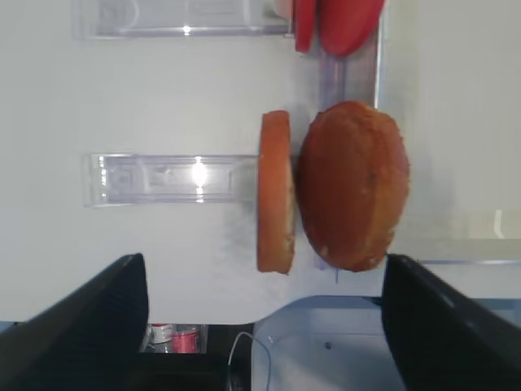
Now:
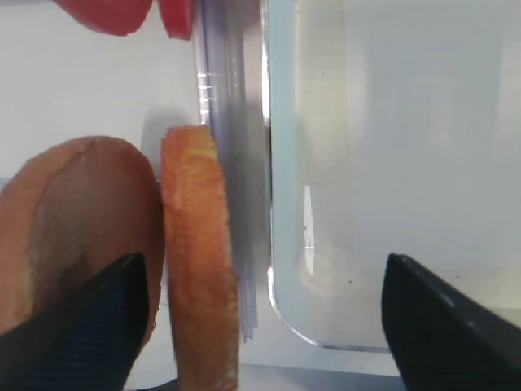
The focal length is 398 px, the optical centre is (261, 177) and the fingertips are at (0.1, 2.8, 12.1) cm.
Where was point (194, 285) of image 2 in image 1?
[391, 165]
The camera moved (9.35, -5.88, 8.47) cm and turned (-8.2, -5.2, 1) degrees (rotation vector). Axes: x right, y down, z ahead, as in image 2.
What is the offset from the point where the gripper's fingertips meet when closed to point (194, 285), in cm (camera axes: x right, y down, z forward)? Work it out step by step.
Match in image 1: (391, 165)
Lens distortion: small
With the camera's turn undone = (391, 165) rotated by (8.2, 5.2, -1) degrees = (434, 103)
Disparity in x = 434 - 194 = 240 px
Pixels from centre = 434 - 261 = 173 px
Depth = (focal length * move right - pixels from centre * move ahead) / disparity = (398 * 9.35 - 173 * 8.47) / 240 = (3721.3 - 1465.31) / 240 = 2255.99 / 240 = 9.4 cm
Right of the camera = (x - centre x) * depth / focal length = (194 - 261) * 9.4 / 398 = -1.6 cm
Down from the camera = (y - centre y) * depth / focal length = (285 - 177) * 9.4 / 398 = 2.6 cm
Offset = (right, down, depth) - fingertips = (-1.6, 2.6, 9.4) - (0.1, 2.8, 12.1) = (-1.7, -0.2, -2.7) cm
Is that point where the fingertips would close? maybe
